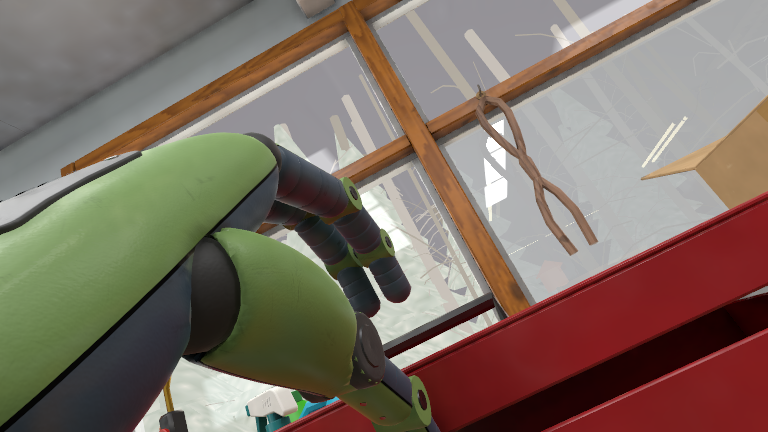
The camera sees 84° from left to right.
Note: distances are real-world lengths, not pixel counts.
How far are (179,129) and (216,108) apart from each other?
157mm

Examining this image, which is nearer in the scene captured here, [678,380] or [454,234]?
[678,380]

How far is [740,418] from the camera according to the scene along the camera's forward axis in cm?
14.7

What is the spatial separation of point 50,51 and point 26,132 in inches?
16.54

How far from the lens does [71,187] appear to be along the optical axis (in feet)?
0.230

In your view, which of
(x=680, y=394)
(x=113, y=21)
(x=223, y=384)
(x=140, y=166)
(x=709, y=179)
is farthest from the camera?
(x=223, y=384)

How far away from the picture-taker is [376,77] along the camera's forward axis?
4.343 feet

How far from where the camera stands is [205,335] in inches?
2.98

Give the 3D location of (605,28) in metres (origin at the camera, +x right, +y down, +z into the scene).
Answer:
(0.616, -0.521, 1.189)

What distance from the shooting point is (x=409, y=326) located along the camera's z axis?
9613 mm

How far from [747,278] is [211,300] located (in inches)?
7.33

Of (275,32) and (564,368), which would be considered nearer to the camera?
(564,368)

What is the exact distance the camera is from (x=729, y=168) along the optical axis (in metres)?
0.450

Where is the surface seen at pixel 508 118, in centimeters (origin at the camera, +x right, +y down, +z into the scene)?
(33.1, -26.0, 113.8)

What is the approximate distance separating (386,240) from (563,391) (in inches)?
8.06

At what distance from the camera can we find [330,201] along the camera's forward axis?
0.534ft

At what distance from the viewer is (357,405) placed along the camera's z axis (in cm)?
12.9

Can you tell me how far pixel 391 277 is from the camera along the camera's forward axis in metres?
0.197

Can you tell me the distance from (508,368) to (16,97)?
79.30 inches

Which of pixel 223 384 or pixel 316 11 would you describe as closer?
pixel 316 11

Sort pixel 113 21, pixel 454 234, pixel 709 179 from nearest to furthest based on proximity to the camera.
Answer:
1. pixel 709 179
2. pixel 454 234
3. pixel 113 21

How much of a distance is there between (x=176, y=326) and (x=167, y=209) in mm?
21

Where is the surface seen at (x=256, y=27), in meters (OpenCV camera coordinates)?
(-0.463, -0.685, 1.554)
